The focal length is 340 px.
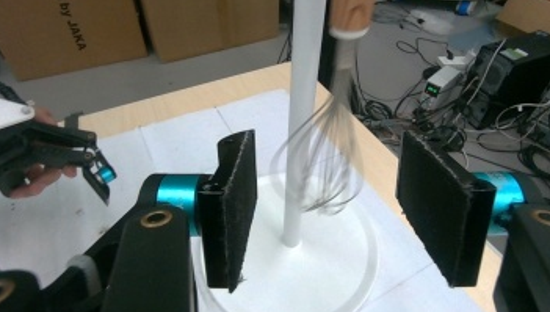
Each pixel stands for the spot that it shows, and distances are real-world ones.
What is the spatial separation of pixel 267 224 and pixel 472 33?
90.76 inches

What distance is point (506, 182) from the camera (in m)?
0.074

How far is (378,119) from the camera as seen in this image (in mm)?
1522

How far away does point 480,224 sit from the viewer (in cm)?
7.0

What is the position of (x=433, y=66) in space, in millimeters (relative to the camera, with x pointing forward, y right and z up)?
(1854, 894, 504)

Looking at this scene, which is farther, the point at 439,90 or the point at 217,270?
the point at 439,90

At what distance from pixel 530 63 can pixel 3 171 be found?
160.4 centimetres

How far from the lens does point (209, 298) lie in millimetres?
369

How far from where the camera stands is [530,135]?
4.673 feet

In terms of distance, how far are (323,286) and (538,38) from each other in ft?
5.299

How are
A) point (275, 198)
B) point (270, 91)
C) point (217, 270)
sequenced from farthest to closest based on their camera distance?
1. point (270, 91)
2. point (275, 198)
3. point (217, 270)

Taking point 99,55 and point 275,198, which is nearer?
point 275,198

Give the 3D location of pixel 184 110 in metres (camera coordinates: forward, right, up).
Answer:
(0.609, -0.159, 0.081)

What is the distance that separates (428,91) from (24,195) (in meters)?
1.545

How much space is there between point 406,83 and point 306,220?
156.0 centimetres

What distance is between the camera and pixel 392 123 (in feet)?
4.904

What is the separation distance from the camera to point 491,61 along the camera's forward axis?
1.323 meters

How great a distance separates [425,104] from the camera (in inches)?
60.92

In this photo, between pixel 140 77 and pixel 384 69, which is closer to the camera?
pixel 140 77

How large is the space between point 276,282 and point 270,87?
1.290ft

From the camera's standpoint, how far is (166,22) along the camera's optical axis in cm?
166.2

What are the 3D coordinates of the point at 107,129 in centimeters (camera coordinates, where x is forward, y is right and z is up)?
(57.5, -27.6, 4.4)

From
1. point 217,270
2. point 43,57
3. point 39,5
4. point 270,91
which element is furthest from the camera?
point 43,57
